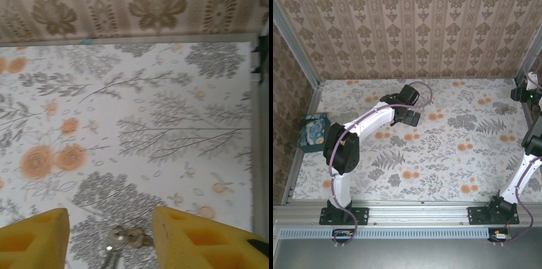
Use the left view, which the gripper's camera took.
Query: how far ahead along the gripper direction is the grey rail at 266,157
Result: 9.5 centimeters.
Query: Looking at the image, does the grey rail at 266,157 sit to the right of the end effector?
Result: Yes.
